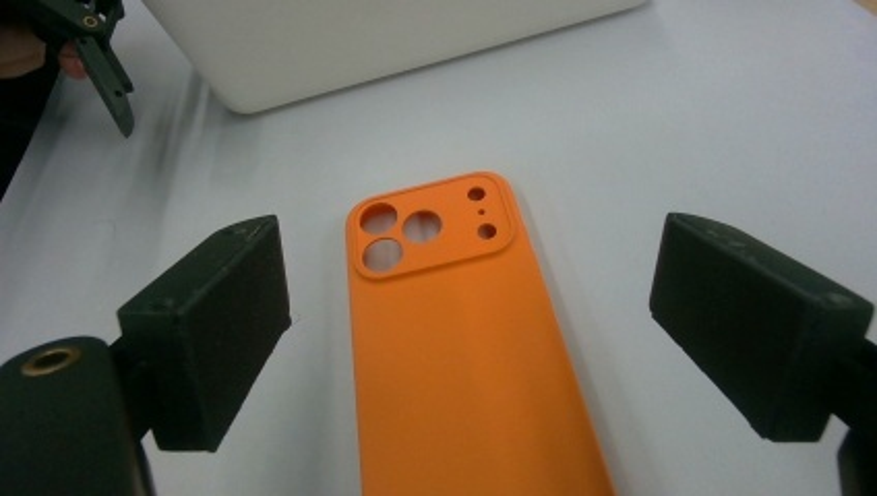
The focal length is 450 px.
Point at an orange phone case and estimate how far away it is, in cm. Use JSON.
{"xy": [476, 428], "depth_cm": 14.4}
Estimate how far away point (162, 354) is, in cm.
6.3
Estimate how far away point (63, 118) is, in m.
0.31
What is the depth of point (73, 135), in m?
0.29
